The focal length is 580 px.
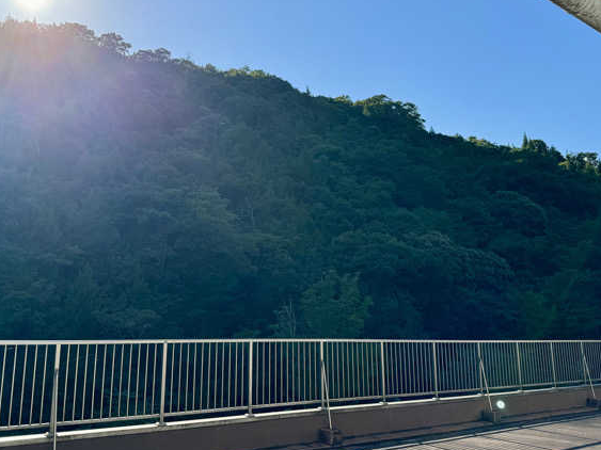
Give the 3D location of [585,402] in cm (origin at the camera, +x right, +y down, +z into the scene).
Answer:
(651, 405, 1399)

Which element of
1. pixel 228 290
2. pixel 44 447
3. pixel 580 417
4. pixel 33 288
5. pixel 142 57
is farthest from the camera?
pixel 142 57

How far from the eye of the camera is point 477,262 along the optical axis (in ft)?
154

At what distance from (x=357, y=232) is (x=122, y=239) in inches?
705

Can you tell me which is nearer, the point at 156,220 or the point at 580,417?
the point at 580,417

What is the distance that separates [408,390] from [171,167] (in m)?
36.5

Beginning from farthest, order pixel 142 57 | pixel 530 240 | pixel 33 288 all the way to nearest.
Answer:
pixel 142 57 > pixel 530 240 > pixel 33 288

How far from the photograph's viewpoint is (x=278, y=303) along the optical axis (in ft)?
134

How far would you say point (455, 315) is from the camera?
44.6 meters

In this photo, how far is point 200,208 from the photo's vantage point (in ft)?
138

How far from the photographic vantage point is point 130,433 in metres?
6.75

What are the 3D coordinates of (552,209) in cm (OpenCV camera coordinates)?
(2615, -167, 6227)

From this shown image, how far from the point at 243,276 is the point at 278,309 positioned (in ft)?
11.7

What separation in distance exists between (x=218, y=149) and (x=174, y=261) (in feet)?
53.0

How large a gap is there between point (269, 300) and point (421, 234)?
581 inches

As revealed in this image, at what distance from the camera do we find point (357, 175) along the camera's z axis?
2331 inches

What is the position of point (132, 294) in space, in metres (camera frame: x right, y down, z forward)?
(-10.97, 4.56, 37.95)

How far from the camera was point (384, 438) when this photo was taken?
927 cm

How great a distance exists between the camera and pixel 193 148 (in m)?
51.7

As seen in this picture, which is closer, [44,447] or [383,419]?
[44,447]

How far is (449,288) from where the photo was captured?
44.5 meters

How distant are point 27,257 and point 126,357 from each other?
10.7 metres

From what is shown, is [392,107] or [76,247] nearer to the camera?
[76,247]
